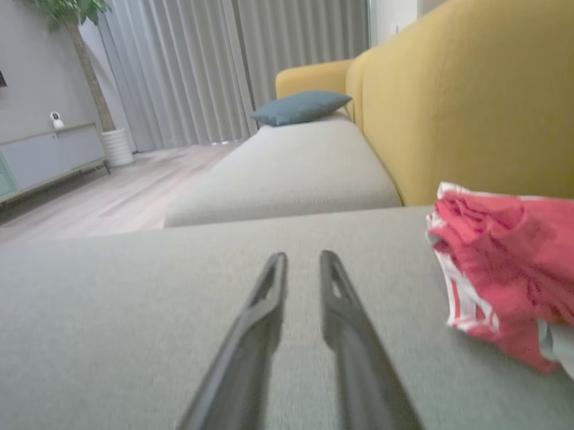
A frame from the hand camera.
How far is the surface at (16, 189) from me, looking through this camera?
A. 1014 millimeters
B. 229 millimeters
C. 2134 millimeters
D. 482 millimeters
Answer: C.
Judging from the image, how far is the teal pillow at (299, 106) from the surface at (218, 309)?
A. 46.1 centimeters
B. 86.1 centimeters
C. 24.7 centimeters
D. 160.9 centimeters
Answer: D.
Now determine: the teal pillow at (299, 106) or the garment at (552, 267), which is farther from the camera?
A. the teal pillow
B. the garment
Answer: A.
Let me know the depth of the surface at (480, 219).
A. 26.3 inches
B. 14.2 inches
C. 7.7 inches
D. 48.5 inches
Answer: C.
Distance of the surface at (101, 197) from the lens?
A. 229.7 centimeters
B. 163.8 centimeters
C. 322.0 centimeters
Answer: A.
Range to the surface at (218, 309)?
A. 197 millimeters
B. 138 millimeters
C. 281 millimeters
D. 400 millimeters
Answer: C.
